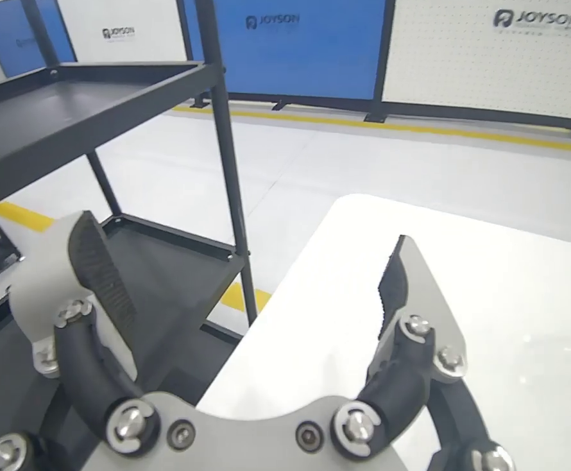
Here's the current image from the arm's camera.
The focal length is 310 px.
Question: Is pixel (462, 294) or is pixel (361, 65) the farther one from the camera?
Answer: pixel (361, 65)

Question: depth check: pixel (269, 88) vs pixel (522, 60), which is farther
Answer: pixel (269, 88)

Question: Pixel (147, 278) is how far from the camera?
Answer: approximately 0.57 meters

Question: camera to pixel (77, 36) distance pls
Answer: approximately 2.41 meters

Question: Work out how far pixel (490, 73) is from the camera's viewpoint.
Answer: approximately 1.79 meters

Question: What is the distance between pixel (490, 73) and pixel (269, 88), measured point to point?
Answer: approximately 1.38 meters

